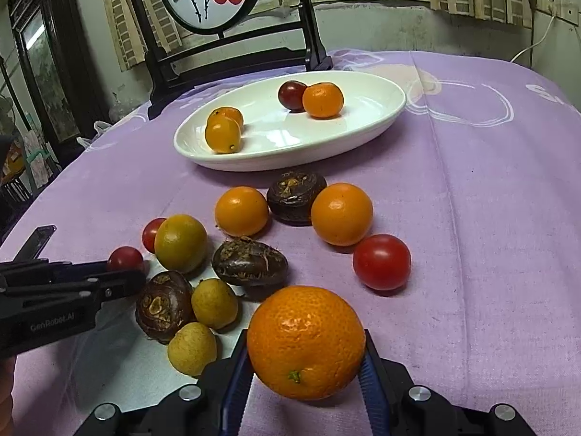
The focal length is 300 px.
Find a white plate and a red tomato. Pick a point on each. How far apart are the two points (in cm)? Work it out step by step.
White plate: pixel (279, 138), depth ≈ 28.3 cm
Red tomato: pixel (380, 257), depth ≈ 14.4 cm
Difference in the image plane ≈ 14.0 cm
Depth difference = 28.3 - 14.4 = 13.9 cm
Straight-line distance = √(difference in the image plane² + depth difference²) = √(14.0² + 13.9²) = 19.7 cm
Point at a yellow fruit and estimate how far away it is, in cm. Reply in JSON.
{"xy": [180, 237], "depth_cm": 17.2}
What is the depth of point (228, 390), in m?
0.08
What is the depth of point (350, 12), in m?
0.75
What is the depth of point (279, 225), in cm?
20.6
